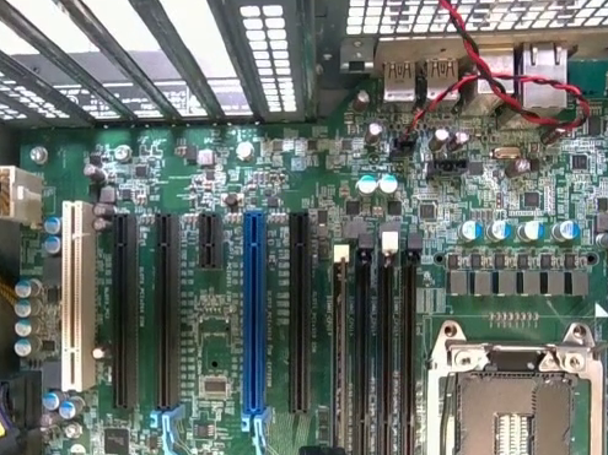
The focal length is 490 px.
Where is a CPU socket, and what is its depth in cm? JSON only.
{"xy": [512, 435], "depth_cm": 21.6}
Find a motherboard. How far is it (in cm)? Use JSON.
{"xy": [261, 372], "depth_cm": 21.6}
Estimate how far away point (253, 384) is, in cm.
21.6
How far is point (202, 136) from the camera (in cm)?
22.7
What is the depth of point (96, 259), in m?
0.229
